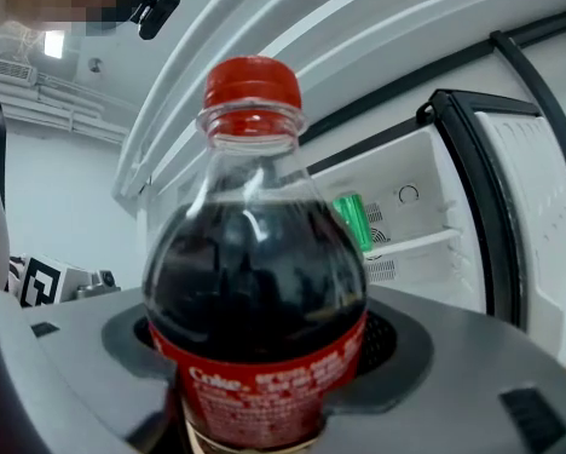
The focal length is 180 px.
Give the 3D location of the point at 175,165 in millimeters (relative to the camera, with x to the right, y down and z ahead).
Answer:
(-1045, -572, 1525)

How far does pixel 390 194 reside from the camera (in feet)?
1.39

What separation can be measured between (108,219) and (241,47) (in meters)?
2.38

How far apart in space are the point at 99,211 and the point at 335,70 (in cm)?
272.2

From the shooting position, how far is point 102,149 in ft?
5.35

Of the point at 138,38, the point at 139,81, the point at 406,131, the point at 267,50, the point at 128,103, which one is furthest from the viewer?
the point at 128,103

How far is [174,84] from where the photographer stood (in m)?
0.69

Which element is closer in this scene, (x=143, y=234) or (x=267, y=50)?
(x=267, y=50)

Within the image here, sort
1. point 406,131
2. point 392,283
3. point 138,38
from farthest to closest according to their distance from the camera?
1. point 138,38
2. point 392,283
3. point 406,131

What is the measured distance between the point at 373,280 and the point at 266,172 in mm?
474

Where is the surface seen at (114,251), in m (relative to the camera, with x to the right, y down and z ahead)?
(-1.973, 0.385, 1.692)

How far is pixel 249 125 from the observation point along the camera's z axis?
84 mm

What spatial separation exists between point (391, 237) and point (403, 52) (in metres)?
0.87

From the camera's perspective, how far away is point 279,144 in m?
0.09

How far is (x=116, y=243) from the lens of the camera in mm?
1731

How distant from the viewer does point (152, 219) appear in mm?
1920

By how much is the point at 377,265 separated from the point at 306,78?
2.972 feet

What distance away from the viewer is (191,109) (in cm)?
90.4

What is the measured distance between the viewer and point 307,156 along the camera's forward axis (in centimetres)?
114.2

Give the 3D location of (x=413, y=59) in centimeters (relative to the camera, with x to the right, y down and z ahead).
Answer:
(67.9, -77.6, 56.7)

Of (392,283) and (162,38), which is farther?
(162,38)

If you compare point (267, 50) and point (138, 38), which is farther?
point (138, 38)

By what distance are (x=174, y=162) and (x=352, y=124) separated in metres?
1.56
